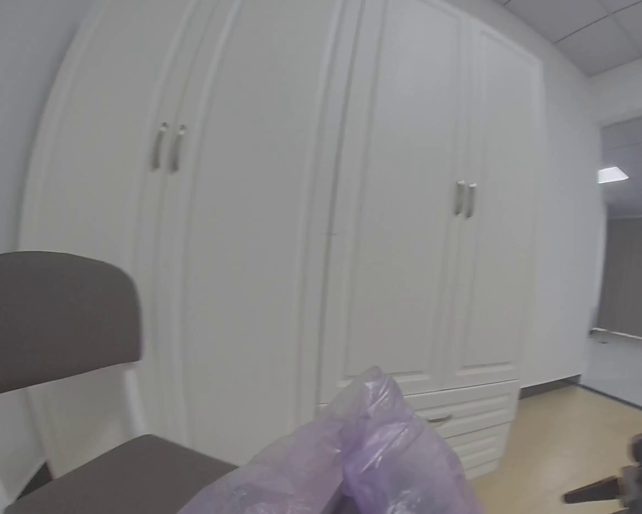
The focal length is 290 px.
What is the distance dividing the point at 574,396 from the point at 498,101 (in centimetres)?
219.5

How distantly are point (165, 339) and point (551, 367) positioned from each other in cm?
242.1

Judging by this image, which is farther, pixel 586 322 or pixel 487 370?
pixel 586 322

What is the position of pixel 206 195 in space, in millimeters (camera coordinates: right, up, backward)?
(-264, 144, -659)

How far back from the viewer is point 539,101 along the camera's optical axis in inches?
34.69

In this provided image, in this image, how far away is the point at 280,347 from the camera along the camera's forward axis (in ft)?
2.24

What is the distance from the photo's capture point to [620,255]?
396.9 centimetres

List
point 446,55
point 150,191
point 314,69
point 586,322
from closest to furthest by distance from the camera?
1. point 150,191
2. point 314,69
3. point 446,55
4. point 586,322

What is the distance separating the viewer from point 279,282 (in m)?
0.69

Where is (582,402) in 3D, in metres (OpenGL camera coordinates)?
(1.901, -1.018, -1.354)

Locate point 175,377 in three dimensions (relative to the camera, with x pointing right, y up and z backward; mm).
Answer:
(-362, -272, -628)

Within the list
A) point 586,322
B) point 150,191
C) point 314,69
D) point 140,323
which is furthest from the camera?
point 586,322

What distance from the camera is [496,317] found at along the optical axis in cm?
82.6

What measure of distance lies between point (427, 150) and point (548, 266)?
1543mm

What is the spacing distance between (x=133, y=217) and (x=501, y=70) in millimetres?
1232

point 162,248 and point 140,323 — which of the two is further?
point 162,248

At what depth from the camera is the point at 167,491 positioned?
34.7 centimetres

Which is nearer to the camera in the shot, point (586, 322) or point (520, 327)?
point (520, 327)

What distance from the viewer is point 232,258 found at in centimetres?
66.8

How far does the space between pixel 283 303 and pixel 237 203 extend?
0.26 meters

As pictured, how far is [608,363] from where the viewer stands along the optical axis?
2.23 metres

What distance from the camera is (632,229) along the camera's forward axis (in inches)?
143.24

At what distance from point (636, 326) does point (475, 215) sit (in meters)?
6.45
